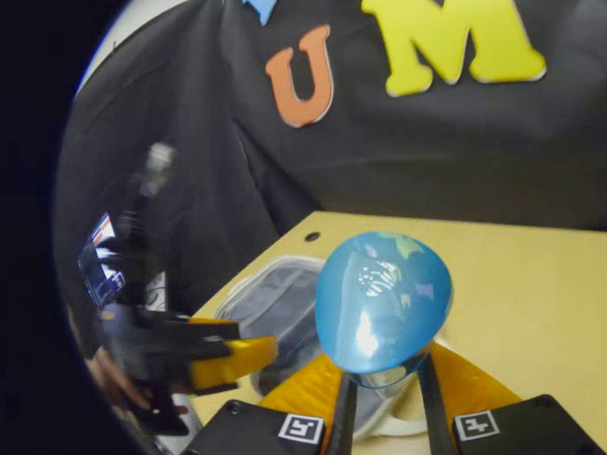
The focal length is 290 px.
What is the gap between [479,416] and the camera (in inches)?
2.23

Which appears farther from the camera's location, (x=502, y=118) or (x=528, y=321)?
(x=502, y=118)

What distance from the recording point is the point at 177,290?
4.222 ft

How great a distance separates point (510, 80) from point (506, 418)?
24.72 inches

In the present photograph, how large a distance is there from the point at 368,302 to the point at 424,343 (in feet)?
0.07

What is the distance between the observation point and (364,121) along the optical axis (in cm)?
67.3

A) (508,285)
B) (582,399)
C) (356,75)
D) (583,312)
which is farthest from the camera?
(356,75)

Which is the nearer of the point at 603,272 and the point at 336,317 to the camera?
the point at 336,317

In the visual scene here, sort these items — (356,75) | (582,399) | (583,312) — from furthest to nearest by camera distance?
1. (356,75)
2. (583,312)
3. (582,399)

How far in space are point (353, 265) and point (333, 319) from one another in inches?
0.83

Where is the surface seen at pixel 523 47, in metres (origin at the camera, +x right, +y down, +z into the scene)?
(0.384, -0.422, 0.338)

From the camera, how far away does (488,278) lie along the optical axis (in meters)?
0.43

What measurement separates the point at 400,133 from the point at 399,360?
2.204ft

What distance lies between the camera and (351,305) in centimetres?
8.5

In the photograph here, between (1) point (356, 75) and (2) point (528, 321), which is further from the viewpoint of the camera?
(1) point (356, 75)

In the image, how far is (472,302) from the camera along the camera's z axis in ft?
1.34

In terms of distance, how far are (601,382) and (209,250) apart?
1.28 meters

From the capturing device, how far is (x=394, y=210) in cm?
77.6

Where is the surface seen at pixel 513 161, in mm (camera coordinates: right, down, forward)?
(436, -174, 489)

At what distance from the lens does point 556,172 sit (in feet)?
1.42

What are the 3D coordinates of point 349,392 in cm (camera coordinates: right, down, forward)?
(1.4, 7.3, 9.5)

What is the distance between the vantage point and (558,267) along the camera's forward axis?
1.201ft

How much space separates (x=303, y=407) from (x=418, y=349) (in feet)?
0.17
